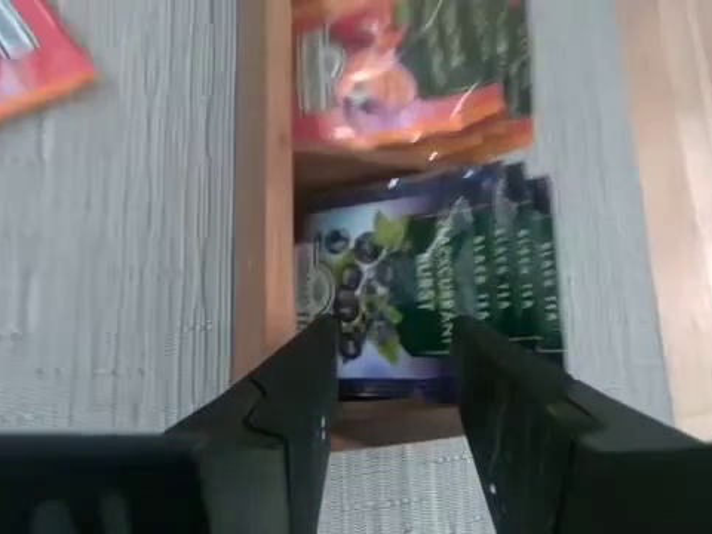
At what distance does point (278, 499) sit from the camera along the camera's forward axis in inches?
2.22

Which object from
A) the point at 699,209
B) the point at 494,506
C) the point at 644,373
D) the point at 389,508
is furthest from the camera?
the point at 699,209

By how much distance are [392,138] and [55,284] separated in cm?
11.1

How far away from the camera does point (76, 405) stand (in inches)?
5.50

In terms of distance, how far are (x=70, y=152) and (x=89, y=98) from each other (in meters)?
0.021

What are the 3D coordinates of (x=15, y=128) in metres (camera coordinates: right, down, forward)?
(-0.108, -0.044, 0.151)

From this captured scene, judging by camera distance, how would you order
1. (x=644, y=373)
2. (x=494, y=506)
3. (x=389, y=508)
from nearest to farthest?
(x=494, y=506) < (x=389, y=508) < (x=644, y=373)

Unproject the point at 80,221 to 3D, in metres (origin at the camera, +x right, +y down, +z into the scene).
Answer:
(-0.088, -0.014, 0.153)

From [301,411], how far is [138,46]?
16.3 centimetres

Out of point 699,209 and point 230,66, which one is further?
point 699,209

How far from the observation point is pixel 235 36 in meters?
0.191

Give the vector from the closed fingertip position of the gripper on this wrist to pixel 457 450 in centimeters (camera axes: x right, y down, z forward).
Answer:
(3.2, 5.6, 8.8)

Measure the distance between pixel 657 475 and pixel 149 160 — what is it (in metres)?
0.167

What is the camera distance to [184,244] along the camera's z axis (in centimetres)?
16.4

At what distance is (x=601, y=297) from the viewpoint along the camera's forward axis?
246 millimetres

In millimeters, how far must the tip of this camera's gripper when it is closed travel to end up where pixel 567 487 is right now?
51

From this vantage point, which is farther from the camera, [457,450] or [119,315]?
[457,450]

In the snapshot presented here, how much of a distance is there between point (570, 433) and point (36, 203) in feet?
0.523

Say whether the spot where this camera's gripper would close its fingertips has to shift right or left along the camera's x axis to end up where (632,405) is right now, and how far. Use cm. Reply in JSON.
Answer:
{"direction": "right", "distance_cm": 12.7}

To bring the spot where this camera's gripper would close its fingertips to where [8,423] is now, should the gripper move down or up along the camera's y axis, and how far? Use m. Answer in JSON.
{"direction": "down", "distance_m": 0.025}

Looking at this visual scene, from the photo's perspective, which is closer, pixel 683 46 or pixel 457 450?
pixel 457 450

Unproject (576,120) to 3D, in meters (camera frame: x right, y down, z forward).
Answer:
(0.121, -0.080, 0.265)

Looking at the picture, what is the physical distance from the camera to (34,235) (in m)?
0.146

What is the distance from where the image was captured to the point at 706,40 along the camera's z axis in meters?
0.335

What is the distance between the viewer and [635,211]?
270 millimetres

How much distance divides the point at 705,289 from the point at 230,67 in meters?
0.286

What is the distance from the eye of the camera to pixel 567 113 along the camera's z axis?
26.3 centimetres
